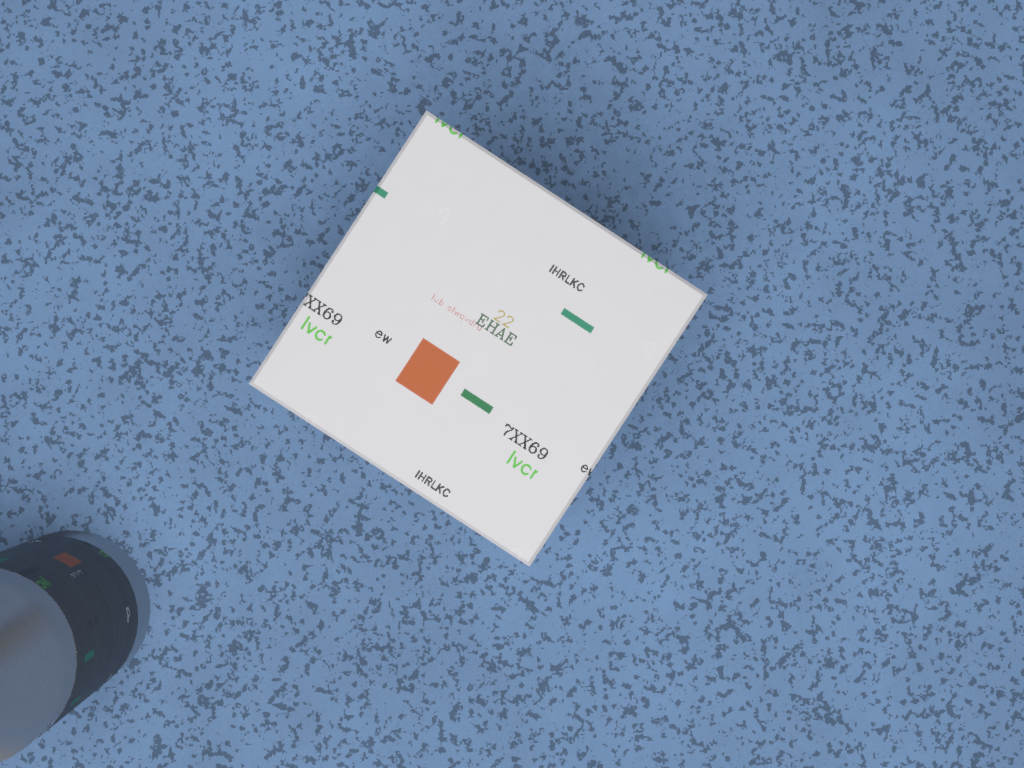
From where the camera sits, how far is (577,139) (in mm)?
443

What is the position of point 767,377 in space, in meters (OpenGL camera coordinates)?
(0.076, 0.002, -0.444)

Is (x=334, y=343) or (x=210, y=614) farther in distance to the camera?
(x=210, y=614)

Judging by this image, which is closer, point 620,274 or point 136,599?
point 620,274

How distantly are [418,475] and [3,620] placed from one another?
107 millimetres

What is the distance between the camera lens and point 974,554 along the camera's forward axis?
44.5cm

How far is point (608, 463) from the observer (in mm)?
444

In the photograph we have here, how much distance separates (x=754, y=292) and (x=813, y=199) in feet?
0.11

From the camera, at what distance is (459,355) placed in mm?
322

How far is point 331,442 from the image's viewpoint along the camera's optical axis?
0.44m

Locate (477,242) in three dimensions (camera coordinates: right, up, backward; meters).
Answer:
(-0.007, 0.031, -0.321)

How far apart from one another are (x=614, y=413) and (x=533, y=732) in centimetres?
15.9

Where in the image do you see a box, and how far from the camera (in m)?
[478, 338], 0.322 m

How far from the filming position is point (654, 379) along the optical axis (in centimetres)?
44.4

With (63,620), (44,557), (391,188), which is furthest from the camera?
(44,557)

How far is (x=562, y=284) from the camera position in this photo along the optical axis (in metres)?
0.32

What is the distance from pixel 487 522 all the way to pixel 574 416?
30 mm

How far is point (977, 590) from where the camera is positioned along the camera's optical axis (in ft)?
1.46
